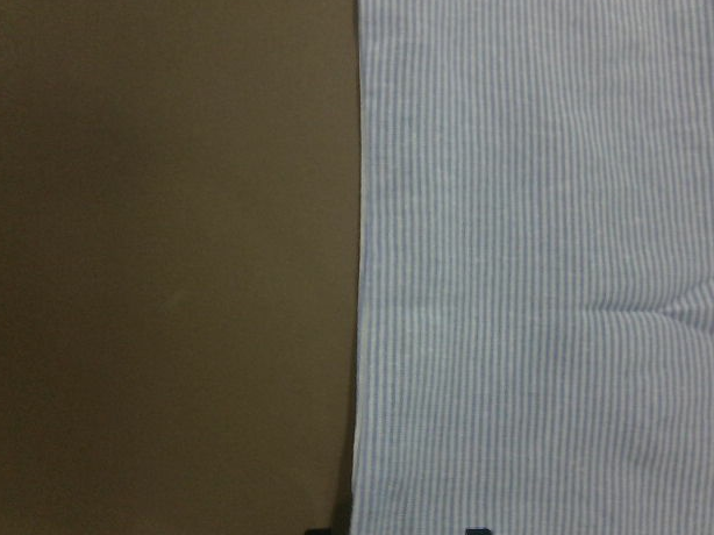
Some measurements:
Is the gap between the camera and the surface at [49, 478] smaller than 0.073 meters? -> No
Estimate the distance between the camera and the surface at [70, 236]. No need to be exact. -> 0.16 meters
Please report the distance between the lens and the surface at [329, 155]. No need to be exact. -> 0.17 meters
Estimate the distance between the camera and the surface at [684, 425]. No need to be exact. -> 0.17 meters
Estimate the distance between the camera and the surface at [643, 73]. No need to be exact. -> 0.19 meters
Are the camera and the surface at [692, 79] less than 0.09 meters apart? -> No
the depth at the surface at [427, 292]? No need to be exact. -> 0.17 meters
